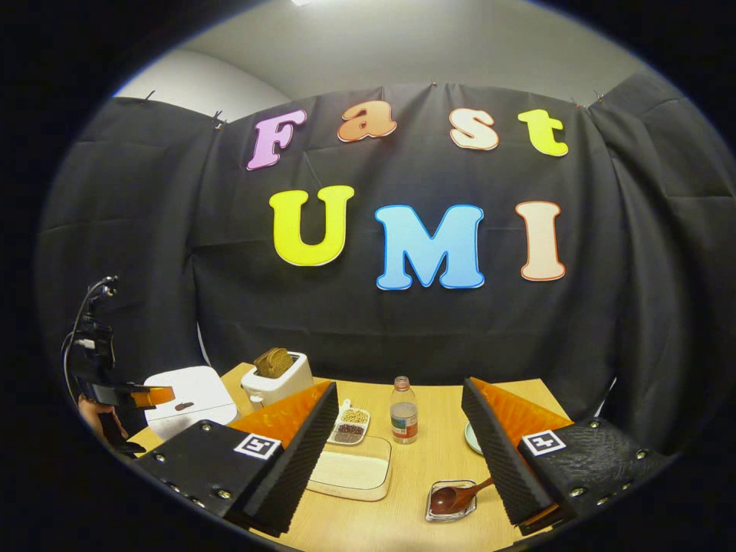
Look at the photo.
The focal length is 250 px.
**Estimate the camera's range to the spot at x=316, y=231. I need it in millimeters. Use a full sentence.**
Seen from the camera, the spot at x=316, y=231 lies at a depth of 818 mm.

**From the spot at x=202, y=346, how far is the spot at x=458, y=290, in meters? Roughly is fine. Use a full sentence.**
In the real scene, the spot at x=202, y=346 and the spot at x=458, y=290 are separated by 1.11 m, point to point.

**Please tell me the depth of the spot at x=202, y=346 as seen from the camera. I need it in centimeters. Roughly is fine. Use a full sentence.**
The spot at x=202, y=346 sits 90 cm from the camera.

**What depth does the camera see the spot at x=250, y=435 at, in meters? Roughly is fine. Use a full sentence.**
The z-distance from the camera to the spot at x=250, y=435 is 0.07 m.

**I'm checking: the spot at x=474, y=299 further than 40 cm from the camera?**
Yes

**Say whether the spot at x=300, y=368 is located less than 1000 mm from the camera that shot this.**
Yes

